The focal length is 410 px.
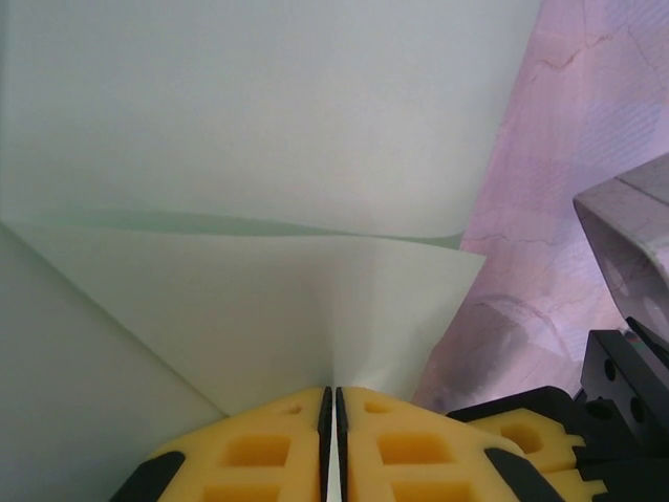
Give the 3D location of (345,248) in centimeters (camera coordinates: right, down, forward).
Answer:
(0.2, 0.0, 8.0)

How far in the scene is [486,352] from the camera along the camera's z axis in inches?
6.14

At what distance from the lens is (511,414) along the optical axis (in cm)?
12.0

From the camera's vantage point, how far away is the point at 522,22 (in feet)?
0.333

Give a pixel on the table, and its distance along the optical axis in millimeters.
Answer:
(544, 209), 151 millimeters

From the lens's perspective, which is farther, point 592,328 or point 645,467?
point 592,328

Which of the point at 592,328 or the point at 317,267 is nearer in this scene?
the point at 317,267

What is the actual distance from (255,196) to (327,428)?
0.152ft

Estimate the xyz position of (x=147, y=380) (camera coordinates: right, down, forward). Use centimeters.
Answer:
(-2.8, 2.0, 6.1)

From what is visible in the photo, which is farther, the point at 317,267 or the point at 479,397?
the point at 479,397

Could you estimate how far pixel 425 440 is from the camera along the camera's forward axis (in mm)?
70

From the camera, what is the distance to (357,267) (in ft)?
0.277

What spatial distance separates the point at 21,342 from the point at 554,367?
0.259 meters

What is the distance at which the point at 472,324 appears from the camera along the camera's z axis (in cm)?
13.9

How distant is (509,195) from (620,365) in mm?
59

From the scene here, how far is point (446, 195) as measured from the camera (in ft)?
0.335

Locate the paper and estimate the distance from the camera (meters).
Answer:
(261, 125), 0.061 meters

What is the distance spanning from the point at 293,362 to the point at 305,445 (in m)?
0.019

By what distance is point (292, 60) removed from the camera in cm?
6.1
